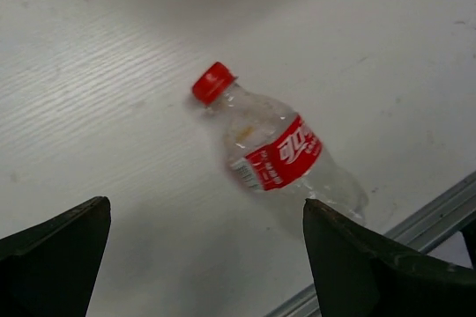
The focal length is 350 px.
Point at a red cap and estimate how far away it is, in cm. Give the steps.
Location: (217, 79)
Edge pixels: (197, 99), (227, 69)
Apparent span = √((227 - 197)² + (99 - 69)²) = 42 px
True span ≈ 3.0 cm
Depth = focal length × true span / apparent span = 350 × 3.0 / 42 = 25.0 cm
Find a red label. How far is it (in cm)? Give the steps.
Location: (279, 163)
Edge pixels: (258, 178), (314, 134)
Apparent span = √((314 - 258)² + (178 - 134)²) = 71 px
True span ≈ 5.0 cm
Depth = focal length × true span / apparent span = 350 × 5.0 / 71 = 24.6 cm
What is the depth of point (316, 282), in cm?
12.9
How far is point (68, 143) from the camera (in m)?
0.252
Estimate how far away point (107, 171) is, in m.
0.260
